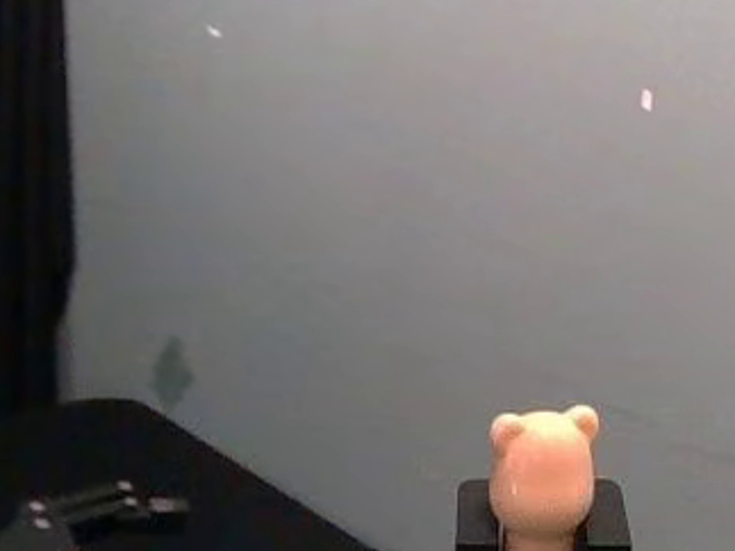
- Which of these two is further from the camera: the spot at x=210, y=158, the spot at x=308, y=51?
- the spot at x=210, y=158
- Which of these two is further from the camera: the spot at x=365, y=262, the spot at x=601, y=23?
- the spot at x=365, y=262
- Which of these two is further from the camera: the spot at x=501, y=87, the spot at x=374, y=185?
- the spot at x=374, y=185
- Depth reading at the spot at x=440, y=171, in centimetres?
- 61.5 centimeters
- Work out how far the spot at x=601, y=23 is from the spot at x=365, y=262. Use centimetres.
- 26.2 centimeters
- how far between the spot at x=440, y=171 and the spot at x=308, y=51
Use centimetres.
- 16.6 centimeters
